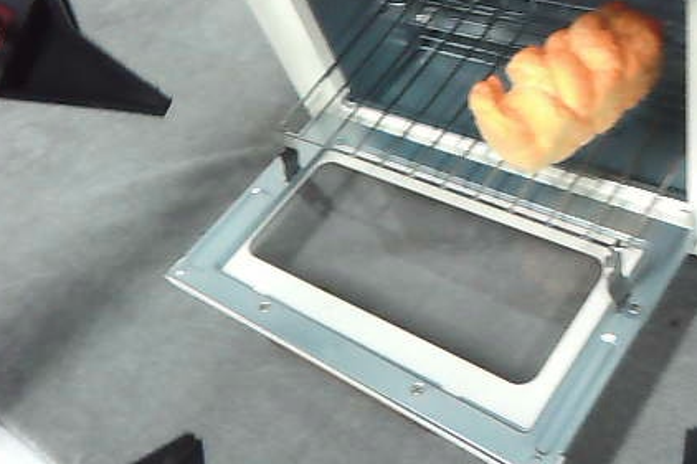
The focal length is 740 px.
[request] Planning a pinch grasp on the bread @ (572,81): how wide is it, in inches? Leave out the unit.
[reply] 2.2
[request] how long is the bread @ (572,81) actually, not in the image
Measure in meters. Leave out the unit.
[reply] 0.104
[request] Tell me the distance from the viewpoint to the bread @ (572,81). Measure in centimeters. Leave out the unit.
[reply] 37.4
